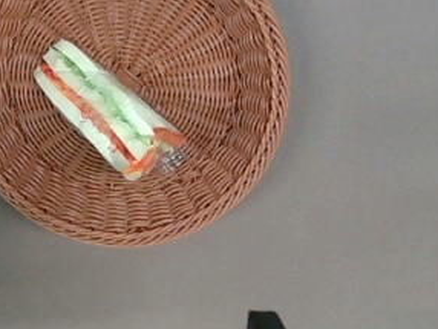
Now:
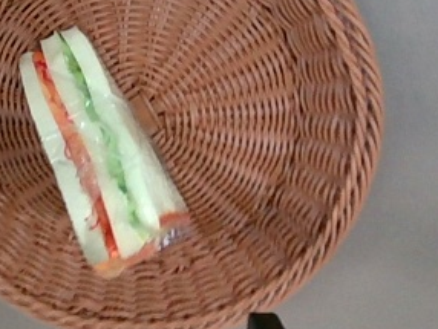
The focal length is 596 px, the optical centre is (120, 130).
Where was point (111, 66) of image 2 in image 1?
[94, 56]
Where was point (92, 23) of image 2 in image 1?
[71, 32]
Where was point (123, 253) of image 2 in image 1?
[138, 158]
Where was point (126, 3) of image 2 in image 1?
[88, 12]
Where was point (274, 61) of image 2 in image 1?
[199, 12]
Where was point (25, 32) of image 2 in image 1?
[30, 56]
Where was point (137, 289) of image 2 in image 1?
[170, 203]
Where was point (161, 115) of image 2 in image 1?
[139, 76]
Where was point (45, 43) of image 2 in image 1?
[46, 56]
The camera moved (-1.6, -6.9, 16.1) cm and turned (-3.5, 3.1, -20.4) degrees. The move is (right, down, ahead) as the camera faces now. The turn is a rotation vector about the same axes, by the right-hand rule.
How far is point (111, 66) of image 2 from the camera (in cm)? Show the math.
Match in image 1: (94, 56)
Lens distortion: small
Corrected for the turn = (94, 56) rotated by (3.5, -3.1, 20.4) degrees = (96, 9)
Disparity in y = 9 - 66 = -57 px
Pixels from centre = 9 - 130 = -121 px
Depth = (focal length · move down - pixels from centre · move ahead) / disparity = (596 · (-6.9) - (-121) · 16.1) / (-57) = (-4112.4 - (-1948.1)) / (-57) = -2164.3 / (-57) = 38.0 cm
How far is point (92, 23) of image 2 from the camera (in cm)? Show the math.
Match in image 1: (71, 32)
Lens distortion: small
Corrected for the turn = (71, 32) rotated by (3.5, -3.1, 20.4) degrees = (83, -22)
Disparity in y = -22 - 23 = -45 px
Pixels from centre = -22 - 130 = -152 px
Depth = (focal length · move down - pixels from centre · move ahead) / disparity = (596 · (-6.9) - (-152) · 16.1) / (-45) = (-4112.4 - (-2447.2)) / (-45) = -1665.2 / (-45) = 37.0 cm
